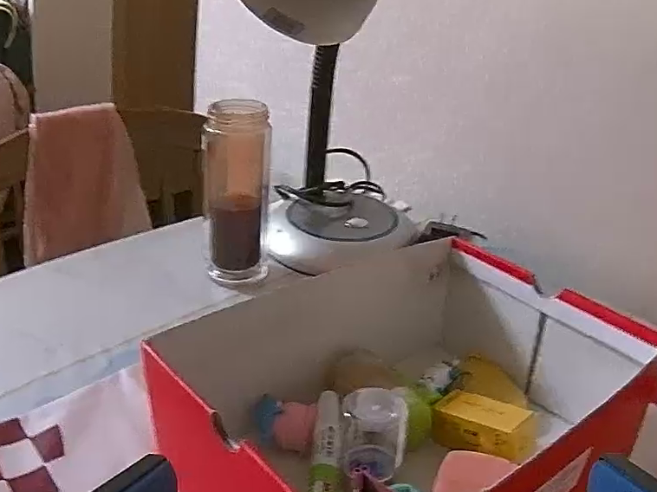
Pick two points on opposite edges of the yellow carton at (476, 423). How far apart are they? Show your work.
True size ≈ 7.4 cm
Endpoints: (433, 414), (535, 436)
Size in pixels = sqrt((535 - 433)^2 + (436 - 414)^2) = 104 px
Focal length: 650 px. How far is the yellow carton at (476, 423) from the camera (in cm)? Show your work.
Depth = focal length * true size / size in pixels = 650 * 7.4 / 104 = 46.2 cm
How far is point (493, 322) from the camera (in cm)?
52.4
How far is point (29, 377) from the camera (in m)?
0.48
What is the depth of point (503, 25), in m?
0.73
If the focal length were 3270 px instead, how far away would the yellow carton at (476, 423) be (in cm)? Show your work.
Depth = focal length * true size / size in pixels = 3270 * 7.4 / 104 = 232.7 cm
